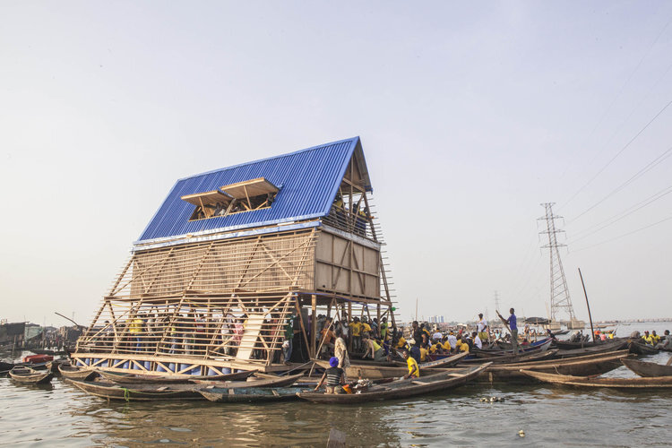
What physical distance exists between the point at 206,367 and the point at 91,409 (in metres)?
4.02

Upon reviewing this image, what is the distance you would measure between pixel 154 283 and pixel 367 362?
12.8 metres

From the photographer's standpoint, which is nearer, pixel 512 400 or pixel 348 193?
pixel 512 400

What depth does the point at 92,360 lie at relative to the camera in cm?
2089

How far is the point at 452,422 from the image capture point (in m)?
10.4

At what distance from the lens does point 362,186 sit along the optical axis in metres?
24.8

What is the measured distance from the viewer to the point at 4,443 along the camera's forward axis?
384 inches

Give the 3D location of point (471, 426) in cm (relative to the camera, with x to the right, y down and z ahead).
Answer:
(322, 480, 996)

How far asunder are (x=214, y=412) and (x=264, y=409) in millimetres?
1406

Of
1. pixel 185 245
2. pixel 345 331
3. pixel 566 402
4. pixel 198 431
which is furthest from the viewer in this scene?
pixel 185 245

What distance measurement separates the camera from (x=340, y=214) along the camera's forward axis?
21484 mm

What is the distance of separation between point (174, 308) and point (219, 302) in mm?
2891

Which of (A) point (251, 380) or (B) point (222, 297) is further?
(B) point (222, 297)

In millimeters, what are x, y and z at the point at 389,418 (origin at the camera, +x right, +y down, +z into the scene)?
(1367, 4996, 10750)

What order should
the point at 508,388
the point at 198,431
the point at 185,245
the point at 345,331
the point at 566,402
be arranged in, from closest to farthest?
the point at 198,431, the point at 566,402, the point at 508,388, the point at 345,331, the point at 185,245

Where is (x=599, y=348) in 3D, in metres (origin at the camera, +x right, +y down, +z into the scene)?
(13.30, 6.26, 21.14)

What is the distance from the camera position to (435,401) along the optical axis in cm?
1302

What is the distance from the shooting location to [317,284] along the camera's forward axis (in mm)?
18578

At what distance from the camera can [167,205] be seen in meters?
27.1

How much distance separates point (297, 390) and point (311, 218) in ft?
26.7

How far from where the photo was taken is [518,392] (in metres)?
14.4

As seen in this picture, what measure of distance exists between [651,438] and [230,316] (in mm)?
15407
